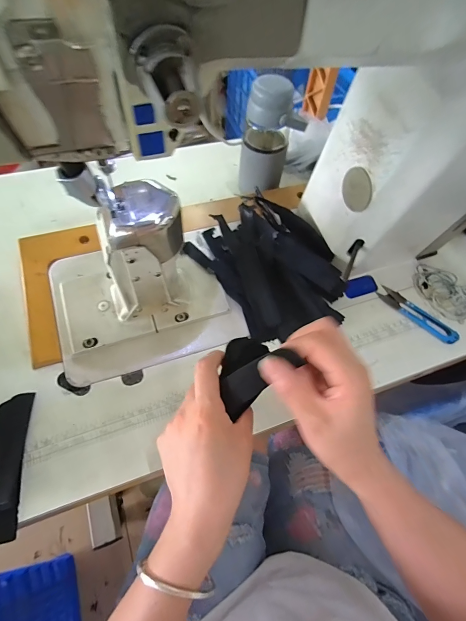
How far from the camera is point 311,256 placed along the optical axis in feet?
1.419

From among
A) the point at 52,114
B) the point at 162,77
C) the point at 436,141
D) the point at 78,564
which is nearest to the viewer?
the point at 162,77

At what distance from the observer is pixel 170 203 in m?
0.277

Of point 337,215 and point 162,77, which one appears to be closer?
point 162,77

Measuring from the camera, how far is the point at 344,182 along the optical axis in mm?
372

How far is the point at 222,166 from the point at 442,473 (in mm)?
646

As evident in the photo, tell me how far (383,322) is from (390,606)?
372 millimetres

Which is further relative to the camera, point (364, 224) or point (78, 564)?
point (78, 564)

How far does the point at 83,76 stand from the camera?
14.1cm

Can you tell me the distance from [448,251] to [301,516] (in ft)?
1.596

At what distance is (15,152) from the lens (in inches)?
6.10

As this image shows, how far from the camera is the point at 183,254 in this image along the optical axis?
1.454 feet

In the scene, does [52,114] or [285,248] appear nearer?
[52,114]

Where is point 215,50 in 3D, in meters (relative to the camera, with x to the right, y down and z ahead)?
(-0.008, -0.112, 0.138)

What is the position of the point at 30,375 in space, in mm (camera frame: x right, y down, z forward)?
(-240, 77, 382)

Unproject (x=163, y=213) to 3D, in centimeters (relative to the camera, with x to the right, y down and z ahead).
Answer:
(-6.1, -8.5, 28.2)

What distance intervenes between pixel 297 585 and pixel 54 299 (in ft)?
1.523

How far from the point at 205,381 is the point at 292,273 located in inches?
8.57

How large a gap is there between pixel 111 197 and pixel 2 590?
0.765 meters

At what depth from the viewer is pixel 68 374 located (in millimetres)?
384

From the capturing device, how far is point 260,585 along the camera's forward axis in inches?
15.11

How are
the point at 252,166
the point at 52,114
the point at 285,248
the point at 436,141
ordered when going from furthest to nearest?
the point at 252,166 > the point at 285,248 > the point at 436,141 > the point at 52,114

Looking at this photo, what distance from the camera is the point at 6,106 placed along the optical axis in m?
0.147
